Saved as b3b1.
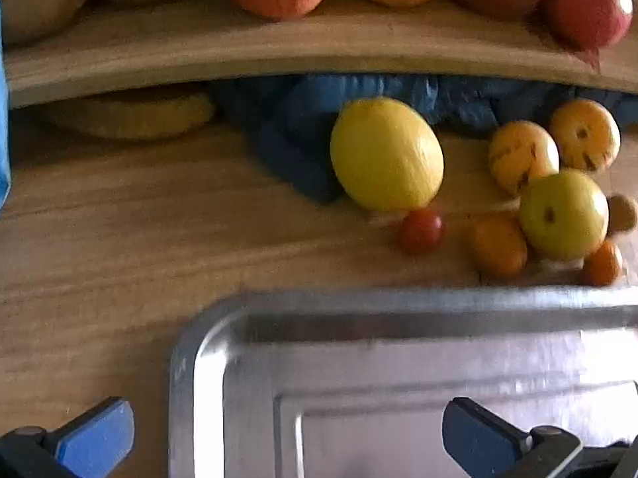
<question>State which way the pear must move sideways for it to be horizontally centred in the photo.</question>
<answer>left</answer>
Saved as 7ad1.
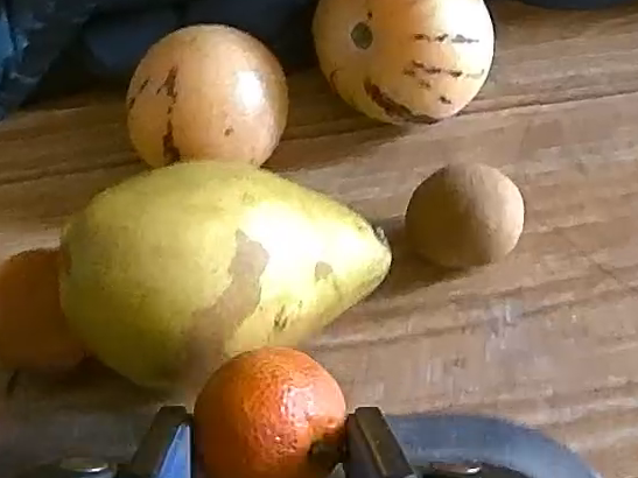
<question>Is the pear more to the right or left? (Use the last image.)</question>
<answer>left</answer>
